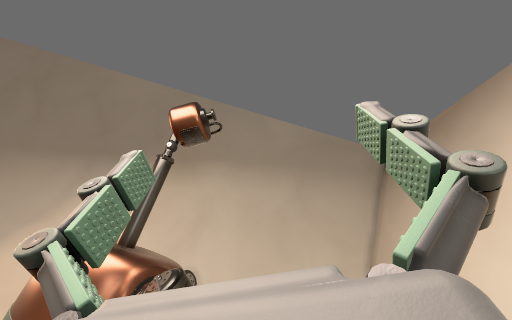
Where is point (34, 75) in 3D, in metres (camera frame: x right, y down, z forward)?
(-1.344, -0.513, 1.572)

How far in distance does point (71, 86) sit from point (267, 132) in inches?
47.71

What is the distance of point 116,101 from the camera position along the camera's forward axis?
1542 millimetres

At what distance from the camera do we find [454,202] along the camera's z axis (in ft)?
0.252

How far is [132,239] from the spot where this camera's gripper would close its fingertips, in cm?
70.4

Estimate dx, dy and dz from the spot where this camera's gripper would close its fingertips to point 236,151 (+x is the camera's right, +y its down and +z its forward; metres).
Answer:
(-0.106, -0.038, 1.304)

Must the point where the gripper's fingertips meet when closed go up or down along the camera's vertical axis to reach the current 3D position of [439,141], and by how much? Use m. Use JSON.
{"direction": "up", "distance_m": 0.065}

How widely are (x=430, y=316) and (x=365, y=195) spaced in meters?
1.516

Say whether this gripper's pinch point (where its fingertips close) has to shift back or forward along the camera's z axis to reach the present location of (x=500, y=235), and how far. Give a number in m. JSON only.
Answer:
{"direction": "forward", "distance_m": 0.511}

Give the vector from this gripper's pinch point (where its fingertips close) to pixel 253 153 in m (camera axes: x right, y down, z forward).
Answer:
(-0.009, -0.027, 1.305)

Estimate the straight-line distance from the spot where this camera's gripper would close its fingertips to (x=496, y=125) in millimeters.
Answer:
983

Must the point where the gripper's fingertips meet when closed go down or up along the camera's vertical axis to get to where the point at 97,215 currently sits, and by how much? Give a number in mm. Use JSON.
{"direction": "down", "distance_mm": 36}

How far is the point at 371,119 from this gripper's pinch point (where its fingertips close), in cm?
7.5

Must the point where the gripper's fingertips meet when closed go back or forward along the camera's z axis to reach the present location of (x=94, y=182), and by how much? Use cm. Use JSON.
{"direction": "back", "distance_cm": 3.1}

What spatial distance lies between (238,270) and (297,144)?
750 millimetres

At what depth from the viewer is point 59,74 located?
1.584 meters

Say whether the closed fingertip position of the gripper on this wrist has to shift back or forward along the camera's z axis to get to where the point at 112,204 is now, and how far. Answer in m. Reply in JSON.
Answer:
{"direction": "back", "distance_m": 0.036}

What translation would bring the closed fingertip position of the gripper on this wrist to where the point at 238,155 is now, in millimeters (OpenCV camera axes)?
(-94, -15, 1296)

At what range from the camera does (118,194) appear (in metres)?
0.148

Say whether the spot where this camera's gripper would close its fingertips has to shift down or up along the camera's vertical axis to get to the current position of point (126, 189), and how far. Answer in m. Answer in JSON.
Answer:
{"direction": "down", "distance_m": 0.027}
